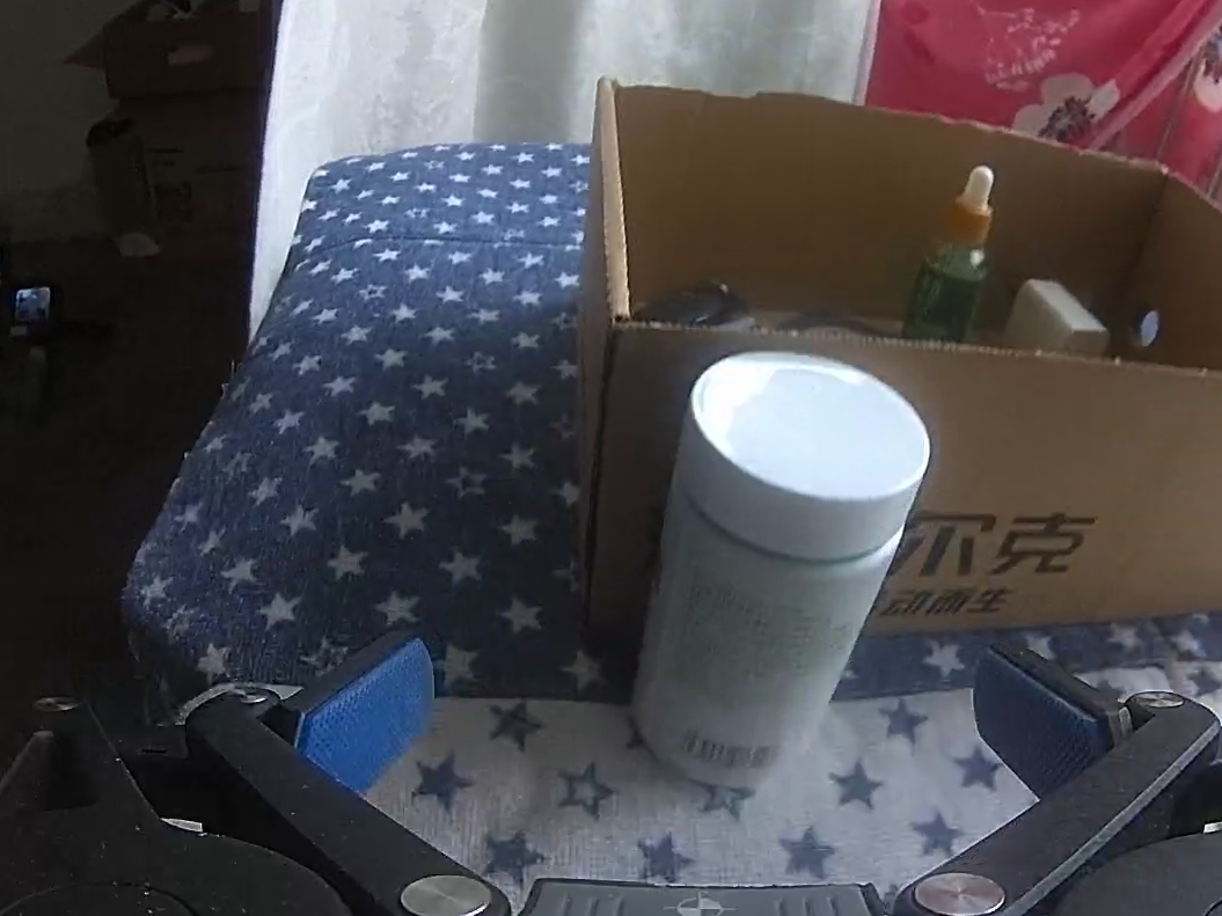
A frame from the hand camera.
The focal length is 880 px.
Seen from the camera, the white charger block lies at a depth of 14.1 inches.
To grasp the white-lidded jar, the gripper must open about 1.7 inches.
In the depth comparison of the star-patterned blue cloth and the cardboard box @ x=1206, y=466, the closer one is the cardboard box.
